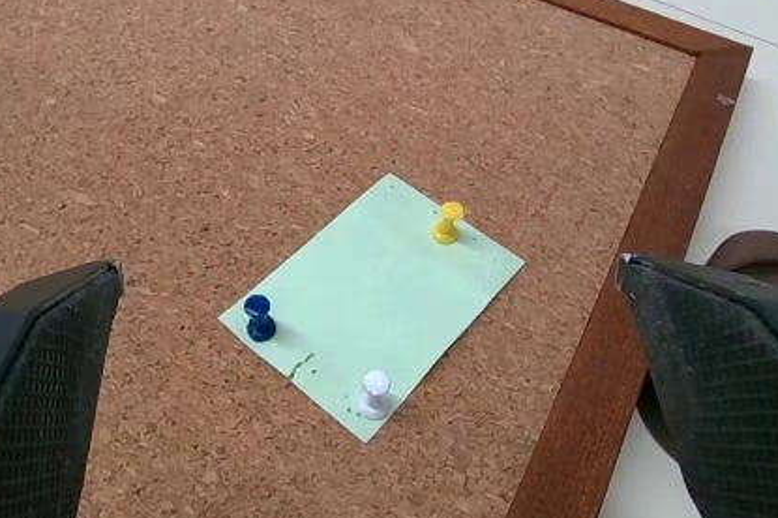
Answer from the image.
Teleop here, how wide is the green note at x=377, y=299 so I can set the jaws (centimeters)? 4.9 cm, roughly.
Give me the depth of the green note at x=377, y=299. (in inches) 7.9 in, roughly.
